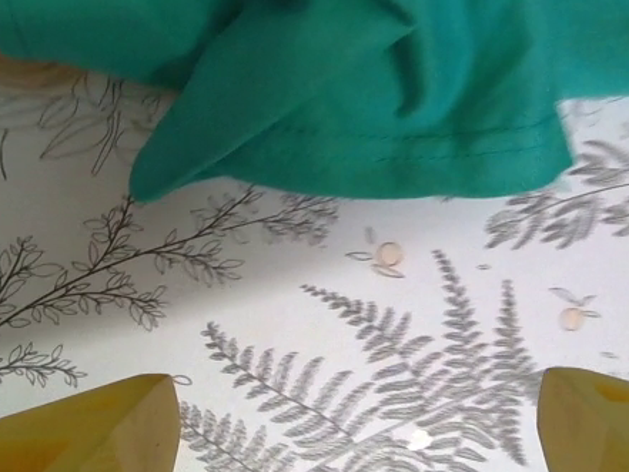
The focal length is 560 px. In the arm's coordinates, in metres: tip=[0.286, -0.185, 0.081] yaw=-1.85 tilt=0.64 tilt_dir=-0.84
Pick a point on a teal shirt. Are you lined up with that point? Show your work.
Teal shirt: at (370, 23)
Going straight down, the gripper lands at: (271, 334)
Gap right in the image ~ 0.013 m
Gap up in the image ~ 0.073 m
Image right, in the arm's axes = (cos(yaw), sin(yaw)) = (cos(-1.85), sin(-1.85)) = (-0.276, -0.961)
Image up, in the arm's axes = (-sin(yaw), cos(yaw)) = (0.961, -0.276)
Move = gap right * image right + gap up * image up = 0.013 * (-0.276, -0.961) + 0.073 * (0.961, -0.276) = (0.067, -0.033) m
New position = tip + move = (0.286, -0.185) + (0.067, -0.033) = (0.353, -0.218) m
Length of the move = sqrt(0.067**2 + (-0.033)**2) = 0.075 m
Lined up (within 0.02 m)? 0.075 >= 0.02, so no
